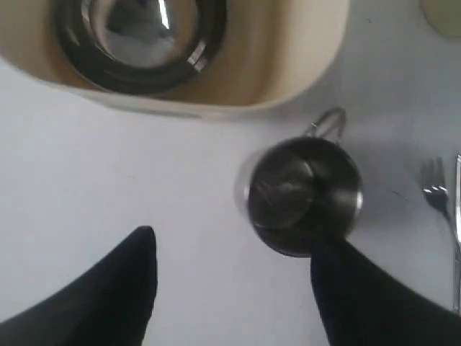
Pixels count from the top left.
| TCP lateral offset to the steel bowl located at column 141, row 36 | Left by 7.3 centimetres. |
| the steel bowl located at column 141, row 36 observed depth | 29.2 centimetres. |
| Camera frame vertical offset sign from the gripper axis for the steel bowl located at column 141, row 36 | Up. |
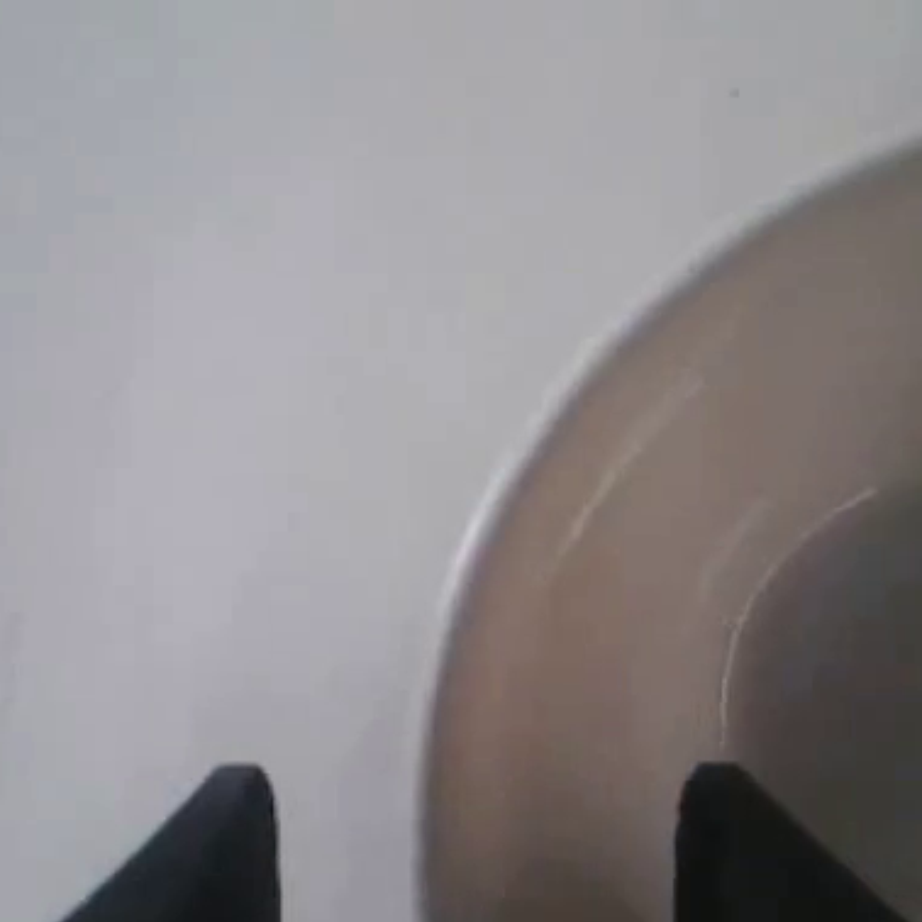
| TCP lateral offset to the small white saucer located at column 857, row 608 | Right by 4.6 centimetres. |
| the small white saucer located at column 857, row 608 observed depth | 14.5 centimetres. |
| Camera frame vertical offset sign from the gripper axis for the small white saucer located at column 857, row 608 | Up. |
